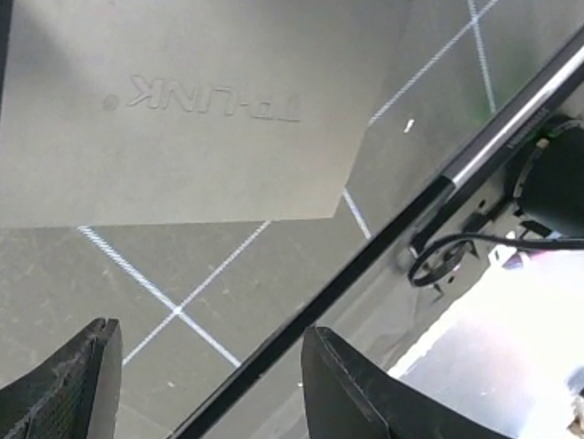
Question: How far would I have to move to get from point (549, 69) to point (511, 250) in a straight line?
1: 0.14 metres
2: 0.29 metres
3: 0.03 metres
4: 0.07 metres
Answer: 1

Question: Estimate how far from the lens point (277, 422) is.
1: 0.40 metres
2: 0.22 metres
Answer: 1

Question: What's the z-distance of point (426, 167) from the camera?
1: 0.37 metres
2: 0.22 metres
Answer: 1

